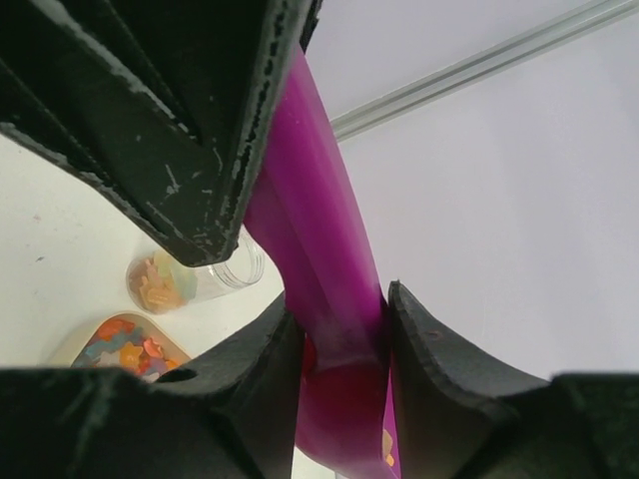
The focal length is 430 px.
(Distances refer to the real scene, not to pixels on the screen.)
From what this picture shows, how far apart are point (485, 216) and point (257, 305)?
35.0 cm

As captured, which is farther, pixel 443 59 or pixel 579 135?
pixel 443 59

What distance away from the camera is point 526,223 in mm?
580

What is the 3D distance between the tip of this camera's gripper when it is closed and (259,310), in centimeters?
45.6

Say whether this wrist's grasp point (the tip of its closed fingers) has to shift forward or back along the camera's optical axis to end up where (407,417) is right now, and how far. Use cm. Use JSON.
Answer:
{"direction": "back", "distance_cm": 5.8}

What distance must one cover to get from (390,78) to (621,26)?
0.345m

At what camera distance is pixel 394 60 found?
28.26 inches

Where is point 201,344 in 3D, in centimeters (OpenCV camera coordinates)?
(-13.0, 11.7, 48.6)

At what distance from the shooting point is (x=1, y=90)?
2.51 inches

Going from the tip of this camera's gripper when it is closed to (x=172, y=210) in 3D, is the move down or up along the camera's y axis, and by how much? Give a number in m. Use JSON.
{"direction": "up", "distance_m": 0.025}

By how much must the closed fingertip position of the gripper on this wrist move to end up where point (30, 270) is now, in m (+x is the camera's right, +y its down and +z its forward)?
(-0.240, 0.006, 0.210)

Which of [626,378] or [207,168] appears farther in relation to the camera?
[207,168]

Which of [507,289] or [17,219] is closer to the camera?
[17,219]

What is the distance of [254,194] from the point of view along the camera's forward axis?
0.087m

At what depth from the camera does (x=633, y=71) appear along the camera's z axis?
55.9cm

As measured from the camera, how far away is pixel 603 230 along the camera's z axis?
0.524 meters

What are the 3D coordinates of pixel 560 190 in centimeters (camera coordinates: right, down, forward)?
(33.1, -6.8, 56.8)

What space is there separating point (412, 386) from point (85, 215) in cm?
40.9

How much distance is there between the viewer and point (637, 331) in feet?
1.557

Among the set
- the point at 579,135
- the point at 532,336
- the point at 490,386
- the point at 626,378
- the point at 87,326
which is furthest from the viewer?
the point at 579,135

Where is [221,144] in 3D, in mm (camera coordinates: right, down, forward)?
(-16, -15, 70)

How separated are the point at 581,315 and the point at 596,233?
0.358 feet

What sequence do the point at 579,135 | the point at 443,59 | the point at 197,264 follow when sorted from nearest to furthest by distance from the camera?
the point at 197,264 < the point at 579,135 < the point at 443,59

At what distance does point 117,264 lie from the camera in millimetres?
427

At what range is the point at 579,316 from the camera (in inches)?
20.16

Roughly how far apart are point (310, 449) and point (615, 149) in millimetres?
600

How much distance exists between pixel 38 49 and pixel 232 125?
0.087 ft
